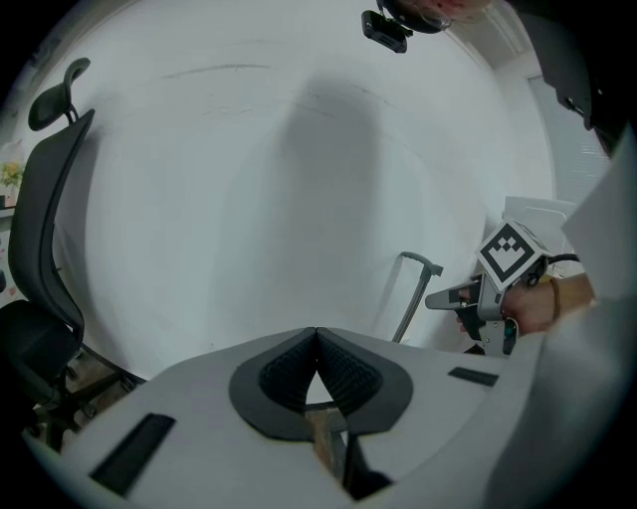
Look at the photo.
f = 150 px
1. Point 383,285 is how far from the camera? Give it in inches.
about 14.0in
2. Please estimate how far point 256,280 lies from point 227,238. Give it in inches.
about 4.0in
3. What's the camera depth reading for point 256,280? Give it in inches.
about 11.3in
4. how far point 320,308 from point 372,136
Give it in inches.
about 15.8in
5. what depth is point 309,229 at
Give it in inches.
about 11.3in
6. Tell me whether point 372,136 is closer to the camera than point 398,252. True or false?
true
